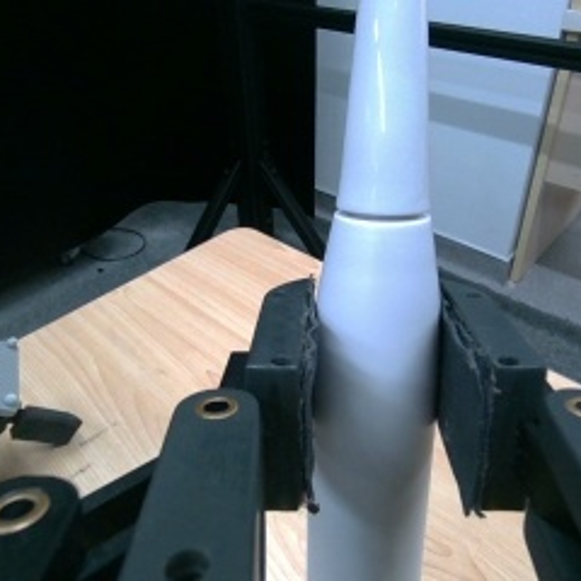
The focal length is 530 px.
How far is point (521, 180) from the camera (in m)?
1.343
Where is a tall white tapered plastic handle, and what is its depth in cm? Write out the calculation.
Position in the image: (376, 284)
Endpoints: (320, 288), (439, 293)
Apparent size = sqrt((439 - 320)**2 + (293 - 288)**2) = 119 px
Physical size ~ 2.0 cm
Depth = focal length * physical size / apparent size = 530 * 2.0 / 119 = 8.9 cm
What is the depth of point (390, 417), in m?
0.091
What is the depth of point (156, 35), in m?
1.484
